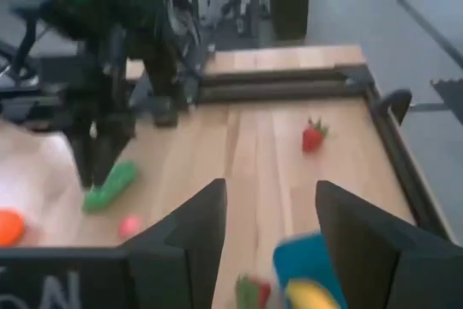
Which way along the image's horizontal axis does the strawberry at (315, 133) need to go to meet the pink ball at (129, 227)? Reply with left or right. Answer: Left
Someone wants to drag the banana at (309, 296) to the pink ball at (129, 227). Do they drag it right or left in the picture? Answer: Left
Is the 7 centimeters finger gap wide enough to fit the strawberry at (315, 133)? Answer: Yes
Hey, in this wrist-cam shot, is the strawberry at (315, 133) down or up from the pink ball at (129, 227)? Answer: Up
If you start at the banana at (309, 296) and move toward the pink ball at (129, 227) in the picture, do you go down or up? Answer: Up
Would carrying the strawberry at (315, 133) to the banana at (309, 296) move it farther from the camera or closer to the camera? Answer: Closer
